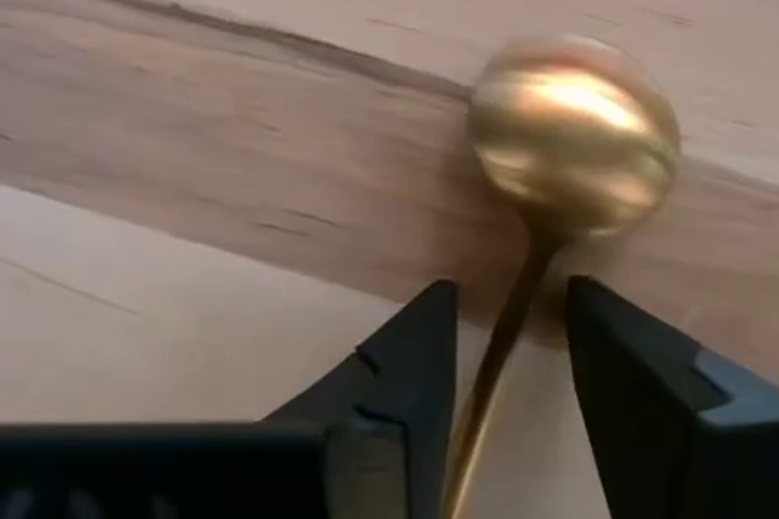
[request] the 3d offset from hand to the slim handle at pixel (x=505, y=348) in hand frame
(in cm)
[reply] 0.2 centimetres to the left, 0.5 centimetres down, 0.9 centimetres back
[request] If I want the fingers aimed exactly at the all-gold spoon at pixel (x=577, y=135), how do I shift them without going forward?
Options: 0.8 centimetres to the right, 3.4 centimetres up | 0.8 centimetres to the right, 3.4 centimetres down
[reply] 0.8 centimetres to the right, 3.4 centimetres up
